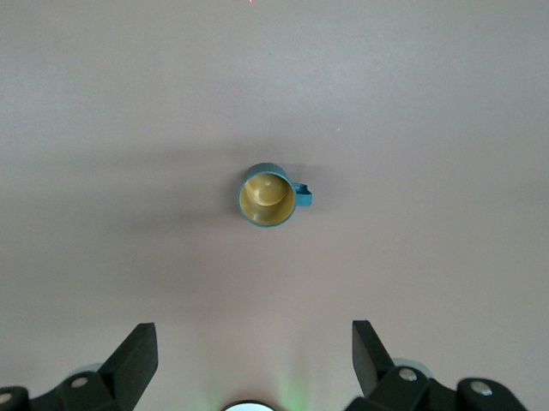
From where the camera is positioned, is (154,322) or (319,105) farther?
(154,322)

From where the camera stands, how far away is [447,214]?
575mm

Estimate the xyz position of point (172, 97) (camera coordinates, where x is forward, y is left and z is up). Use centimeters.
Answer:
(50.9, 16.0, 16.9)

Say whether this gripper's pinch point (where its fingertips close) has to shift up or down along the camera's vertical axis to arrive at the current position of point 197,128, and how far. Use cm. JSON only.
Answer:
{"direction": "up", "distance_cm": 18.4}

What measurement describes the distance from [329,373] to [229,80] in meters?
0.584

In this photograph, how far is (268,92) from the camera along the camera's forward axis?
510 mm

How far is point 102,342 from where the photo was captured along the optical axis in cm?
63.5

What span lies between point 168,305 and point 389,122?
504 mm

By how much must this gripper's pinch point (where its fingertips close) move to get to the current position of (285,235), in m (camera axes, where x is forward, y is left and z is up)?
(0.416, -0.026, 0.011)

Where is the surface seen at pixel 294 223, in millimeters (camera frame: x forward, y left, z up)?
(574, -31, -28)

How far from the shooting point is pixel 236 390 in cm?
67.6

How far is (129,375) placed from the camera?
0.123 metres

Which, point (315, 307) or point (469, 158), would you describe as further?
point (315, 307)

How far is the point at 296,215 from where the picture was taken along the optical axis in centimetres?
57.0

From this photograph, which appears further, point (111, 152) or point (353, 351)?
point (111, 152)

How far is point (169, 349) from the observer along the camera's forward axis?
64.3 cm

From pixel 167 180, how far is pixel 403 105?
398 mm

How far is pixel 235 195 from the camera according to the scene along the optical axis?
1.829ft

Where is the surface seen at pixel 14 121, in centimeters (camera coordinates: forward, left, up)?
(51.2, 40.9, 13.4)

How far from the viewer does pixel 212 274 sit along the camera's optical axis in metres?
0.598

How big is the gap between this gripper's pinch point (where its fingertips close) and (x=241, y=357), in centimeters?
54.7

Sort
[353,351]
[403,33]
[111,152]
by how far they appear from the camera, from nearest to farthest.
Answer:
[353,351] < [403,33] < [111,152]

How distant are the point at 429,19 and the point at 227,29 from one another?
0.977 feet

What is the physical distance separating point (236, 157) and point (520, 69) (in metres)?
0.463

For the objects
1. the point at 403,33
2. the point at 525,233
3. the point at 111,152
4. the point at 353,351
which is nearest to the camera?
the point at 353,351

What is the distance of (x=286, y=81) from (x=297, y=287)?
356mm

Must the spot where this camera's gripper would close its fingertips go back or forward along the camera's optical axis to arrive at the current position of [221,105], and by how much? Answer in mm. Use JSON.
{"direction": "forward", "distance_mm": 351}
